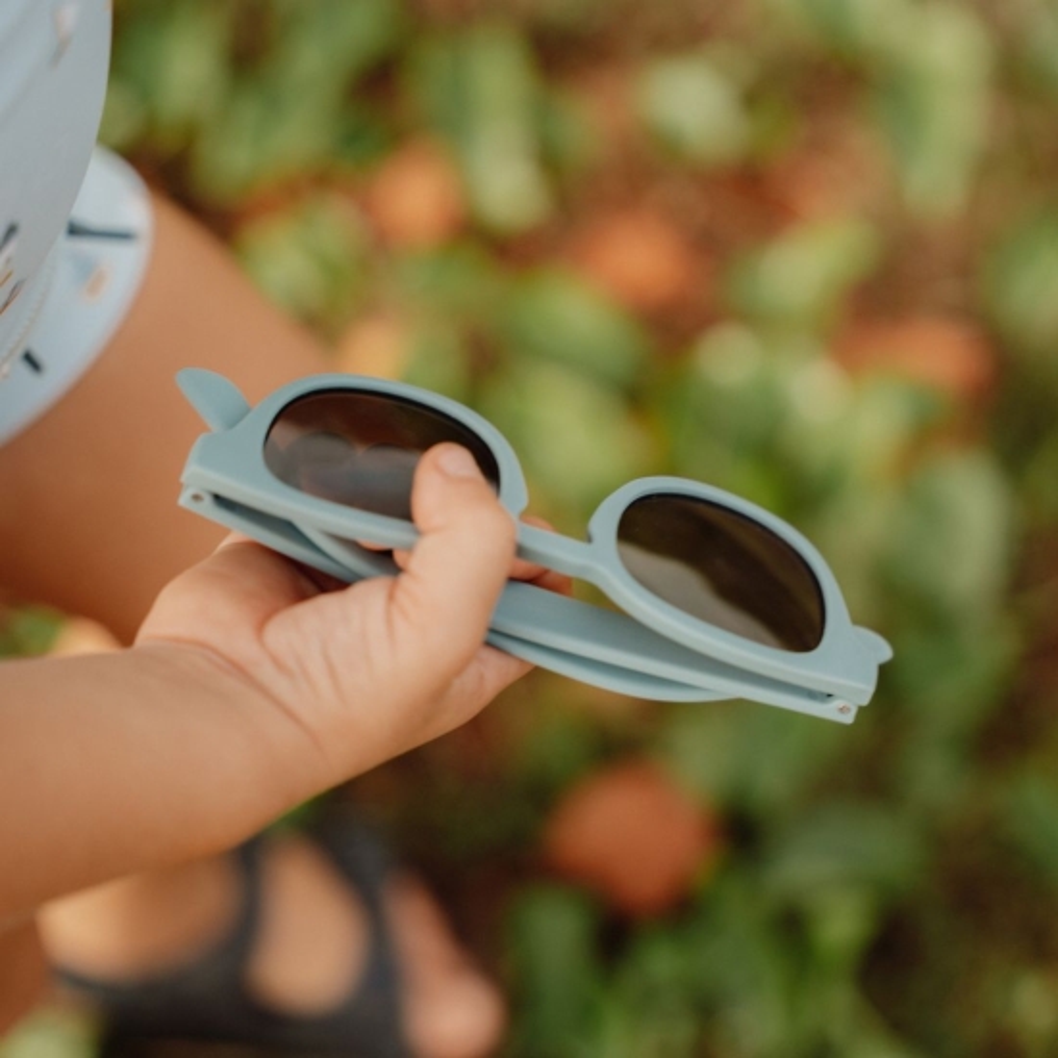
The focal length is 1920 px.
Estimate the true distance between the sunglasses at (633, 549) and the point at (145, 699). Measure in cm.
around 8.3 centimetres
How far into the scene is the dark tinted lens at (362, 449), counting from the camera, in cm?
around 31.4 centimetres
Hey, which is nearer the camera, the point at (554, 629) or the point at (64, 495)?
the point at (554, 629)
ok so the point at (174, 418) and the point at (145, 699), which one is further away from the camera in this shot
the point at (174, 418)
How far away does the nose bridge of sunglasses at (556, 553) sit from the point where this was shot, in cm?
around 30.8 centimetres
